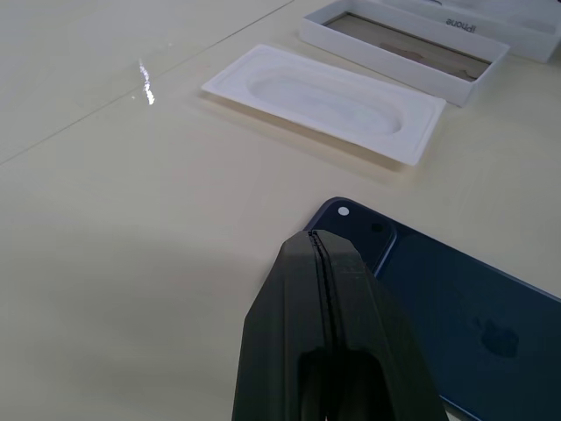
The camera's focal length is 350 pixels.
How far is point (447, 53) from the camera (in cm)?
33.3
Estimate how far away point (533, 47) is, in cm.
33.7
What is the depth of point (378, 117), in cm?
26.2
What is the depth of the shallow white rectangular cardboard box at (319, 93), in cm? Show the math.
Actual size ≈ 17.1 cm
Endpoints: (234, 63), (431, 134)
Apparent size = √((431 - 234)² + (134 - 63)²) = 209 px
Depth = focal length × actual size / apparent size = 350 × 17.1 / 209 = 28.6 cm
